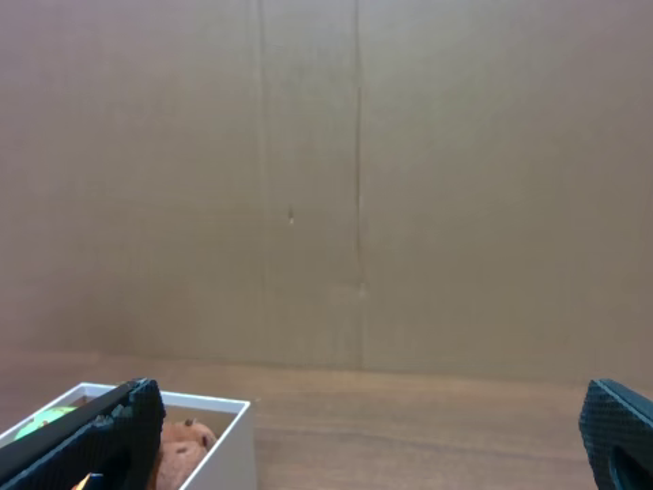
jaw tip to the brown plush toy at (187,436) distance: 0.33 metres
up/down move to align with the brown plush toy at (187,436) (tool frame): 0.23 metres down
